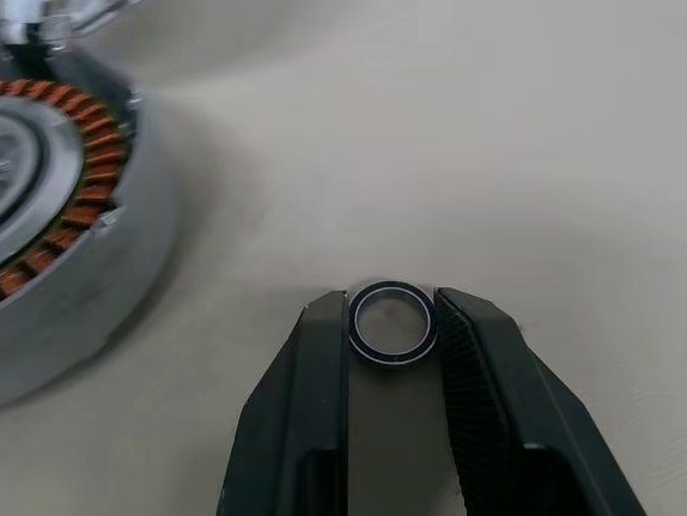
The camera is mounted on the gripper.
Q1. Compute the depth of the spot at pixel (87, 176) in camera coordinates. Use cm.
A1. Roughly 10.1 cm.

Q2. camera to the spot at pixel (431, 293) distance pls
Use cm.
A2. Roughly 10.6 cm.

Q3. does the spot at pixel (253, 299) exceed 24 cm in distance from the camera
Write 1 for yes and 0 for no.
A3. 0

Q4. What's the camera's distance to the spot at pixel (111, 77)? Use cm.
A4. Roughly 11.2 cm.

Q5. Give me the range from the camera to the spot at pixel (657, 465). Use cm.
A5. Roughly 8.8 cm.

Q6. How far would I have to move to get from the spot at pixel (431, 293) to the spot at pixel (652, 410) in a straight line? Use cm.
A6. Roughly 4.8 cm.

